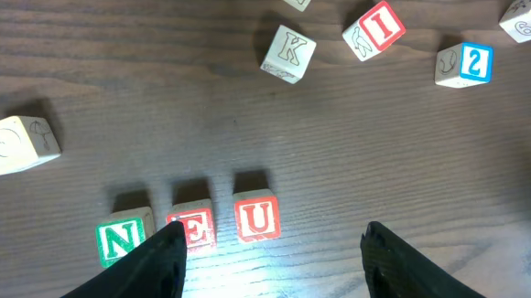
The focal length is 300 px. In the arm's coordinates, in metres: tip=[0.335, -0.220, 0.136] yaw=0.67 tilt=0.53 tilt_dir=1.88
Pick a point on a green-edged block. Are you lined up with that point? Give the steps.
Green-edged block: pixel (120, 234)
Where the gripper would land: (234, 181)
Gap right in the picture ≈ -0.076 m
Gap up in the picture ≈ -0.030 m
Picture right, in the arm's axes = (cos(yaw), sin(yaw)) = (cos(0.67), sin(0.67)) = (0.784, 0.621)
Picture up, in the arm's axes = (-sin(yaw), cos(yaw)) = (-0.621, 0.784)
Move = gap right × picture right + gap up × picture up = -0.076 × (0.784, 0.621) + (-0.030) × (-0.621, 0.784) = (-0.041, -0.071) m
Target = tip + move = (0.335, -0.220) + (-0.041, -0.071) = (0.294, -0.291) m
Length of the move = √((-0.041)² + (-0.071)²) = 0.082 m
Lined up (within 0.02 m)? 0.082 ≥ 0.02, so no
